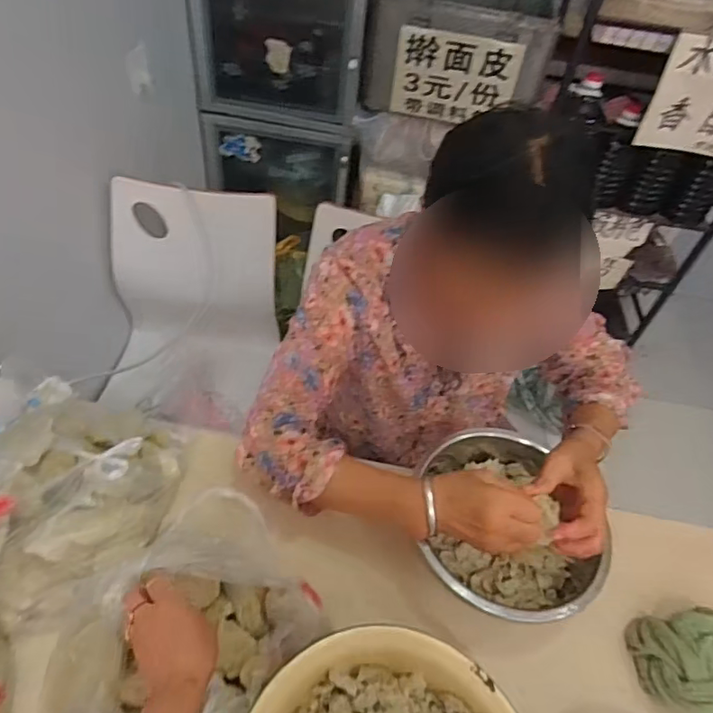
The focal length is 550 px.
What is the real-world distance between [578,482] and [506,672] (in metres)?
0.260

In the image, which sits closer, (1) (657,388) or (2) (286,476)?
(2) (286,476)

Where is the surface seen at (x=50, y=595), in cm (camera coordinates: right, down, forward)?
(-32.4, 25.2, 58.1)

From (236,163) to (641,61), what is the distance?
3.642 ft

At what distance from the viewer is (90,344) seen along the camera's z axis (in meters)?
1.172

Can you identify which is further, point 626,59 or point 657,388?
point 657,388

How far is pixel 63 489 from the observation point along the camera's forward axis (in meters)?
0.611

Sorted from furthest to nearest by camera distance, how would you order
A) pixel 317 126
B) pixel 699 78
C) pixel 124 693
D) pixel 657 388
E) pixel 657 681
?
pixel 657 388, pixel 317 126, pixel 699 78, pixel 657 681, pixel 124 693

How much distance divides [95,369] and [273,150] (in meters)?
0.828

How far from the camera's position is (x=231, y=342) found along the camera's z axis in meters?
1.170

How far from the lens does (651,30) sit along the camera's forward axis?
122.2cm

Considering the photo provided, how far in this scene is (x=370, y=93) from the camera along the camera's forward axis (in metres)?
1.420

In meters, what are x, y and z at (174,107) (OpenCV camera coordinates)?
(-0.475, -0.649, 1.403)

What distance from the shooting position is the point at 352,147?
4.977 feet

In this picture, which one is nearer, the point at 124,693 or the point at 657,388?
the point at 124,693

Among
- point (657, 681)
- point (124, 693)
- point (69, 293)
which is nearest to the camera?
point (124, 693)

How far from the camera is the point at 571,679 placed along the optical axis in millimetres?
660

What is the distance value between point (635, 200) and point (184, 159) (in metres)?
1.275

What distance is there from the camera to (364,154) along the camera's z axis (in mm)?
1519

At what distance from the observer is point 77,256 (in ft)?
3.623

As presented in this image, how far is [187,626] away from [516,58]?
1347 mm

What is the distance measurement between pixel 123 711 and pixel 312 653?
17.9 centimetres

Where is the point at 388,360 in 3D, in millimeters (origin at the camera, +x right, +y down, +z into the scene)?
(45, 5, 797)
